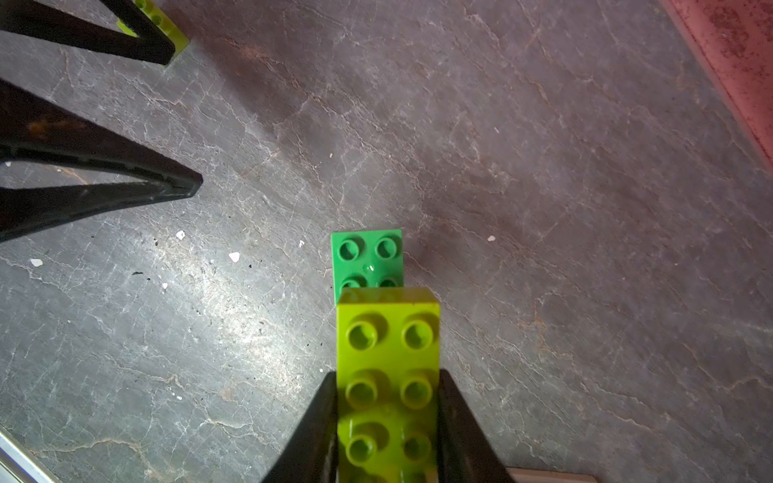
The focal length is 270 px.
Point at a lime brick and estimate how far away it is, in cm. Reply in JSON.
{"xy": [387, 326], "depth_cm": 8.1}
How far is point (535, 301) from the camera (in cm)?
27.5
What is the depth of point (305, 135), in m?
0.25
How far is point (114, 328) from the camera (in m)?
0.24
